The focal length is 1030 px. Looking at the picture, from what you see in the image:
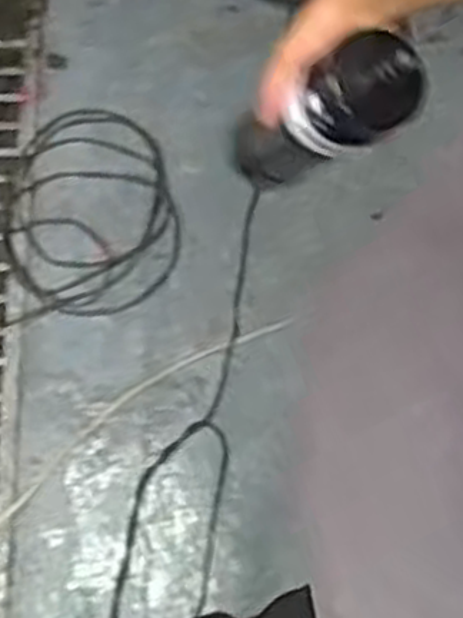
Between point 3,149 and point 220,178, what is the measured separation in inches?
15.24

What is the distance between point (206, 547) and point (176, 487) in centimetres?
9.3

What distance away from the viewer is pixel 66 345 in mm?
1641

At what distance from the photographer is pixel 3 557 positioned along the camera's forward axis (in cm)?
156.4

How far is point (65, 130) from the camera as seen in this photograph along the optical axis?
67.64 inches

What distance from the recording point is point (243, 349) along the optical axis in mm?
1621

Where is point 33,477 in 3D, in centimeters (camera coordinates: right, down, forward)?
(-29.6, 24.6, 158.9)

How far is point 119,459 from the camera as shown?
62.77 inches

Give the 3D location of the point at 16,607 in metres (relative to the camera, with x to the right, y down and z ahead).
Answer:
(-0.308, 0.417, 1.549)

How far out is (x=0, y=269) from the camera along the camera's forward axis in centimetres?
167.5

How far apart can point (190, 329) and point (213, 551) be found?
1.052 ft

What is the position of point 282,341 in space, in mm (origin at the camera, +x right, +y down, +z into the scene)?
(76, 46, 1616)

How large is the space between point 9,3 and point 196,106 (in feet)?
1.367

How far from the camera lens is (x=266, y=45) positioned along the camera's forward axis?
1.711 meters

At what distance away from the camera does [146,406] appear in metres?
1.609

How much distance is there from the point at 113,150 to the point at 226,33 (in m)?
0.279

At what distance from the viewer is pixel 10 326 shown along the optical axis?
64.93 inches

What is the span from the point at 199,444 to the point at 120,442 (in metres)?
0.118
